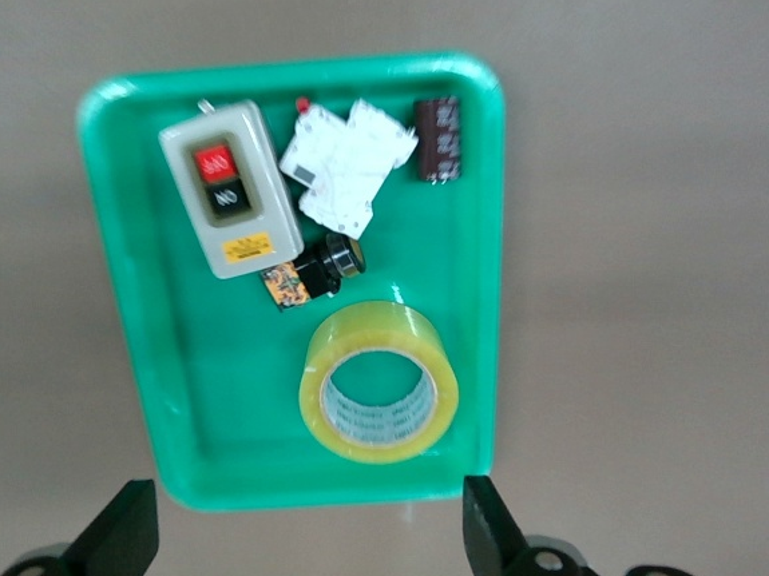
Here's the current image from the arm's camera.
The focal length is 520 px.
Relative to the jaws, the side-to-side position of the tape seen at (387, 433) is 4 cm right.
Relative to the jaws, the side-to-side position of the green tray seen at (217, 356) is 9 cm left.
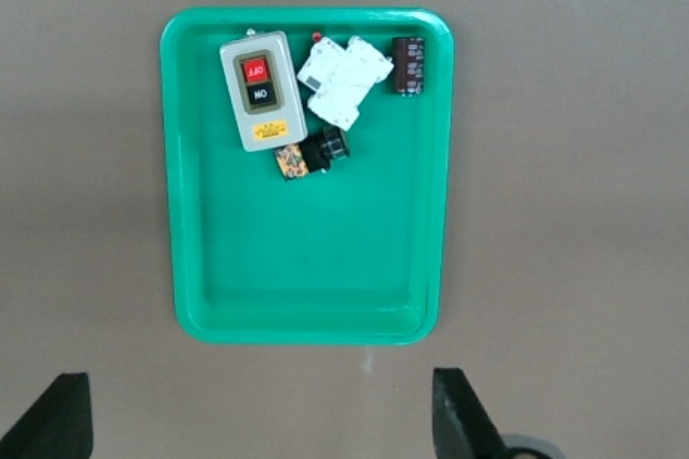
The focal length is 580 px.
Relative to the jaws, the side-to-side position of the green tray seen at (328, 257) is 4 cm right.
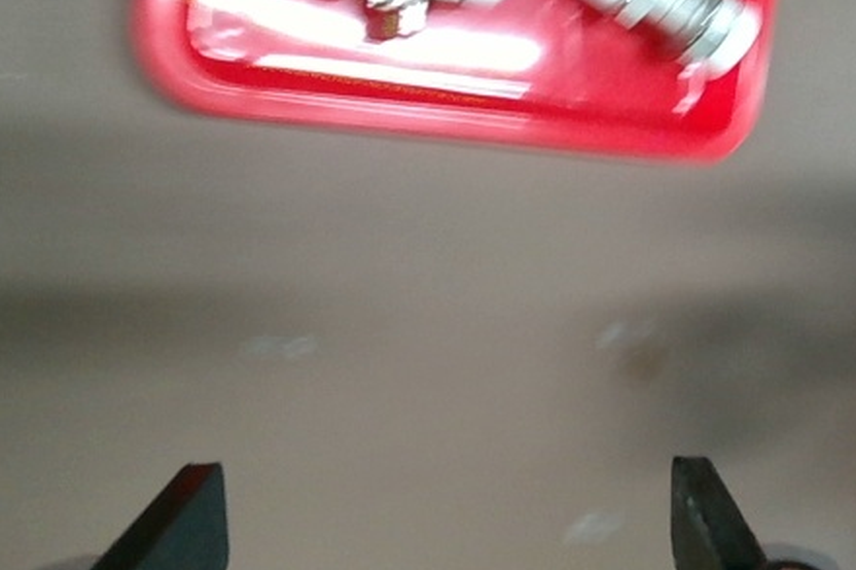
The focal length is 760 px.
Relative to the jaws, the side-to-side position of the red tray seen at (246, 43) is 11 cm left.
